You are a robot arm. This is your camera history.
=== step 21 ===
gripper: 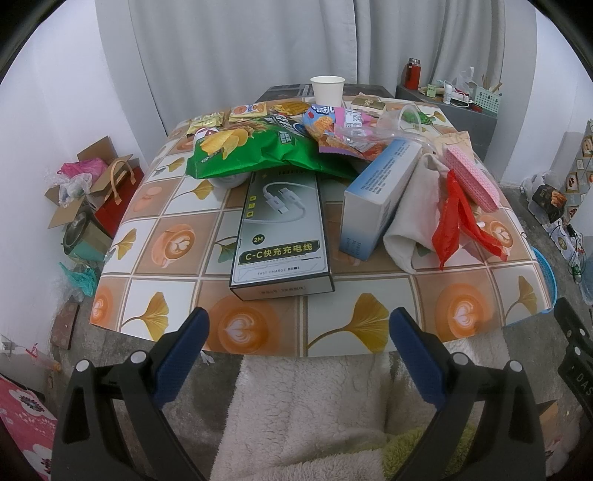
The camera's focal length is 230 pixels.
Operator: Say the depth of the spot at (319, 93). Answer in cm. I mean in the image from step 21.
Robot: 39.2
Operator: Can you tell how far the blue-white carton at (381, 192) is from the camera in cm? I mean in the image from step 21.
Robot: 14.9
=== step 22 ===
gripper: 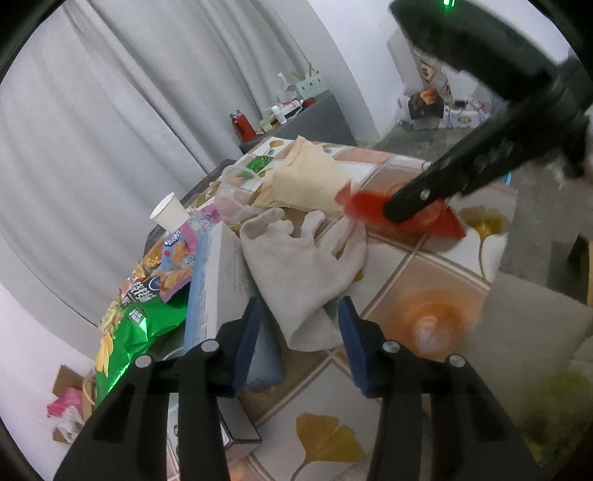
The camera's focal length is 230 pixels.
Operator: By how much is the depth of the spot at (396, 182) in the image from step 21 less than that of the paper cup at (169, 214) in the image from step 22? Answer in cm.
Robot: 23.9
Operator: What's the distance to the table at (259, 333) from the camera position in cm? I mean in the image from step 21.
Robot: 17.0
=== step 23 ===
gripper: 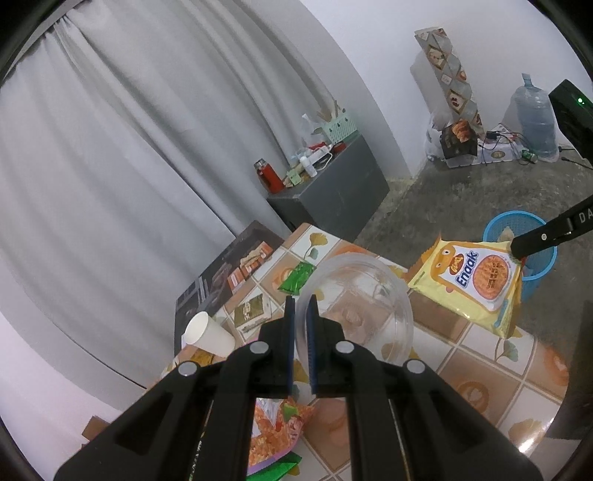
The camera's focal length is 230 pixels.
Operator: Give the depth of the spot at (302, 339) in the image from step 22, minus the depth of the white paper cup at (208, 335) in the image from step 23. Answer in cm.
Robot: -23.0
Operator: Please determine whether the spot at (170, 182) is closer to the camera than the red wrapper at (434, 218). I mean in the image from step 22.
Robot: no
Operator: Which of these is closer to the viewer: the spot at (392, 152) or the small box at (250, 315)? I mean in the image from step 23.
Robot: small box at (250, 315)
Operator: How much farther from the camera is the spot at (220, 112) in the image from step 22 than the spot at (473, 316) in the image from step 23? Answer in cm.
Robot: 91.0
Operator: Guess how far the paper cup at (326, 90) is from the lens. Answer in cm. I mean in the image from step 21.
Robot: 37.7
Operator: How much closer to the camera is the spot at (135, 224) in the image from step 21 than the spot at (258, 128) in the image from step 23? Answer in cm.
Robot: 86.4
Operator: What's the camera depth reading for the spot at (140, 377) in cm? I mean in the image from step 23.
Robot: 99.0
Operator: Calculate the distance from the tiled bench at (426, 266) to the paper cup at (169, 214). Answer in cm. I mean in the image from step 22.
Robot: 43.2
